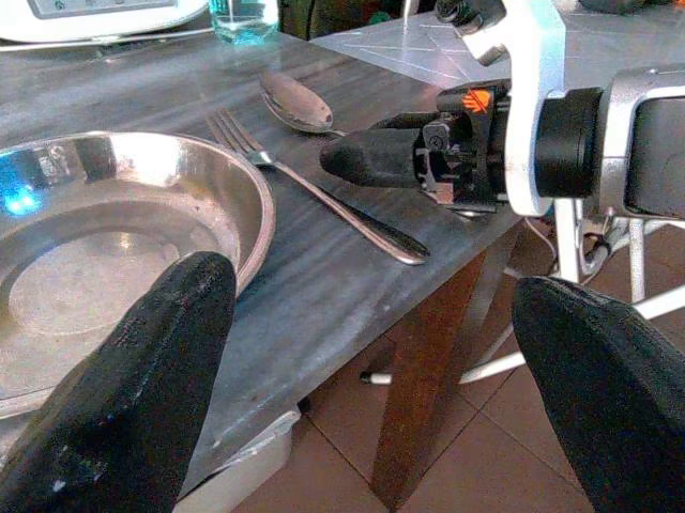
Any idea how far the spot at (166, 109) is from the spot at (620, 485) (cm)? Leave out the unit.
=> 35.6
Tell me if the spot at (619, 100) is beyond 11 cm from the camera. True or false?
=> True
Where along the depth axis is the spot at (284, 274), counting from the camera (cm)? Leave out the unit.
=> 20.0
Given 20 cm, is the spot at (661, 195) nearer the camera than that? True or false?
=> True
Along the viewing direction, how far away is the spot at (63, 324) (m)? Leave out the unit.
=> 0.176
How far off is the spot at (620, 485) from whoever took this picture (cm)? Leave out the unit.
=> 6.7
